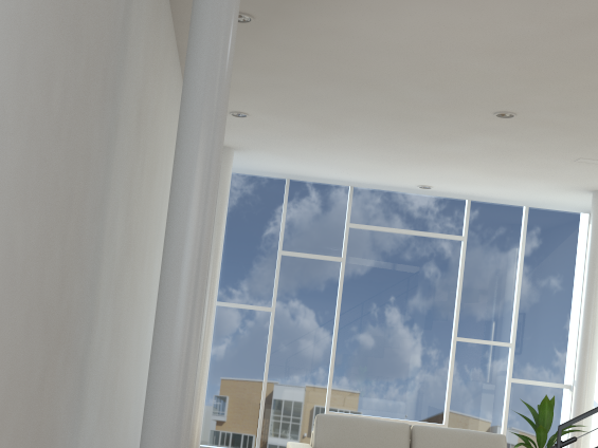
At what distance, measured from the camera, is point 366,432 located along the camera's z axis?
240 inches

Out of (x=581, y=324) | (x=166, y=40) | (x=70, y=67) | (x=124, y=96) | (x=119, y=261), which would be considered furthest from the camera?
(x=581, y=324)

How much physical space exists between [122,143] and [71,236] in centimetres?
82

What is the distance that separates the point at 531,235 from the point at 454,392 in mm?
1504

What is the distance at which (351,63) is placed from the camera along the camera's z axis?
476 cm

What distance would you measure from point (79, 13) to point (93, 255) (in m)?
0.81

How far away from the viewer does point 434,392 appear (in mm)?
7956

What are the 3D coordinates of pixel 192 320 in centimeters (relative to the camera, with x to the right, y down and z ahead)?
(-32, 29, 278)

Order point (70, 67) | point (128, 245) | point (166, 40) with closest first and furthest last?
point (70, 67) → point (128, 245) → point (166, 40)

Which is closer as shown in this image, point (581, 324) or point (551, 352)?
point (581, 324)

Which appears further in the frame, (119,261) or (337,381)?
(337,381)

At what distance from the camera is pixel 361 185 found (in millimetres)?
7993

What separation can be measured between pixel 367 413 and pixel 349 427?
5.93 ft

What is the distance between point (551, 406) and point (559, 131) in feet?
5.57

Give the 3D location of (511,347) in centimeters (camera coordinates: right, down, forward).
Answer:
(180, 105, 802)

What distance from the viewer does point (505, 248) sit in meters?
8.16

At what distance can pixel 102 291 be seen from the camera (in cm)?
297

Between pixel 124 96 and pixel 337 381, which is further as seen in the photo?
pixel 337 381

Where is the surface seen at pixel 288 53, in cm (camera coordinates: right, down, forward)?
(-6, -83, 468)

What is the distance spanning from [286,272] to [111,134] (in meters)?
5.22

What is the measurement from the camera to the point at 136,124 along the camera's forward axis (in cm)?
340

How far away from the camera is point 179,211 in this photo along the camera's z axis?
2.82 meters

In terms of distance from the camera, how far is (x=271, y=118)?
6023mm
